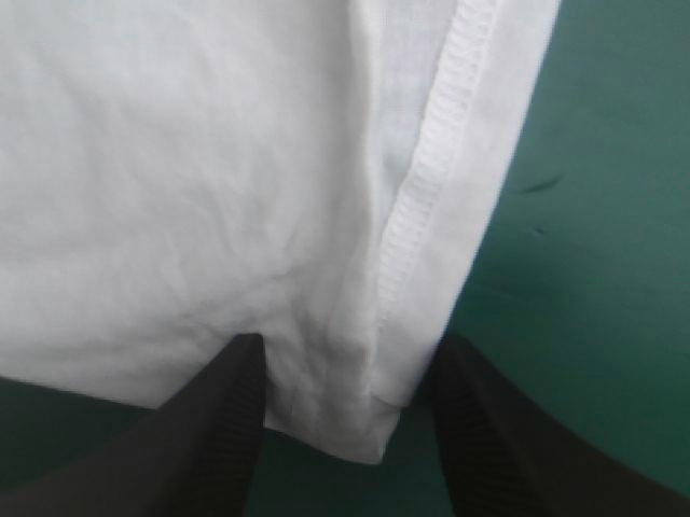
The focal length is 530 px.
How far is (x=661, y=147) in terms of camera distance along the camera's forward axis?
0.106m

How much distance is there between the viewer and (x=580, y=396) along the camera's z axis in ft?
0.399

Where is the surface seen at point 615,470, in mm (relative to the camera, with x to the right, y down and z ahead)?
(36, 31, 71)

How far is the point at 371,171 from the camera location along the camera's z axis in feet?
0.349

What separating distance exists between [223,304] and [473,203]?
0.057 metres

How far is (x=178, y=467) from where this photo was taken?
2.72 inches

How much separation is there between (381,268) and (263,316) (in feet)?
0.091

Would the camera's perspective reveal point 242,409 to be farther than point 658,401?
No

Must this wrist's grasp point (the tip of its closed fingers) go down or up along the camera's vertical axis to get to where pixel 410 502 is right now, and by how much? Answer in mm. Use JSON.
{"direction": "down", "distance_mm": 33}

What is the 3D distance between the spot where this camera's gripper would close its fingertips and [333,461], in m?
0.024

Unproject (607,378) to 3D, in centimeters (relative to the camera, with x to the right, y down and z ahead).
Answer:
(5.9, 3.3, 12.0)

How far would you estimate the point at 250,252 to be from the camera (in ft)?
0.365

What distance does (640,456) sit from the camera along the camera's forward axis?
0.126 metres

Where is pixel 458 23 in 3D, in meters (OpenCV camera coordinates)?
(0.021, -0.039, 0.100)

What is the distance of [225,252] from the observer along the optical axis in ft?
0.365

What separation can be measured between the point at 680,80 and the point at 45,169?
12.3cm

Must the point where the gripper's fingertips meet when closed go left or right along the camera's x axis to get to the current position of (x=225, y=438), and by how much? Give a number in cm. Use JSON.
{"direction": "left", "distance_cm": 2.1}

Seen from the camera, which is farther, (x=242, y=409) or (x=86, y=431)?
(x=86, y=431)

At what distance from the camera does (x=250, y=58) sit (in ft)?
0.330

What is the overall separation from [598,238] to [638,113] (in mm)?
26

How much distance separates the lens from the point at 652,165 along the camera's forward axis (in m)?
0.107

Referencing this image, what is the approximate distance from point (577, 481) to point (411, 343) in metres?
0.051

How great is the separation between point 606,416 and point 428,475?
4.3 cm

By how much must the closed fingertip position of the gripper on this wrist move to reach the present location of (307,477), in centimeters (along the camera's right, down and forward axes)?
(-1.0, 2.7, 0.7)
